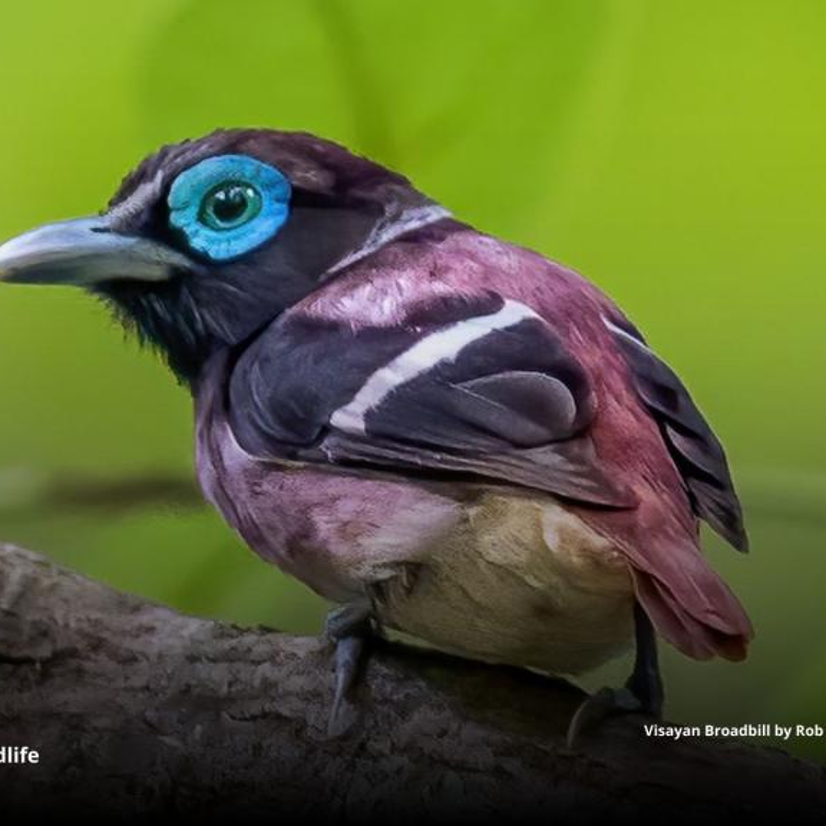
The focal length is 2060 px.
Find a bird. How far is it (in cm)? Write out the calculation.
Pixel: (415, 410)
Edge pixels: (121, 192), (743, 657)
Span in the image = √((743 − 121)² + (657 − 192)²) = 777 px
Physical span ≈ 11.3 cm
Depth = focal length × physical span / span in the image = 2060 × 11.3 / 777 = 30.0 cm
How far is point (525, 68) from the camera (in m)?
0.344
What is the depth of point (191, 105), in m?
0.344
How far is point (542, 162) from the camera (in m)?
0.344
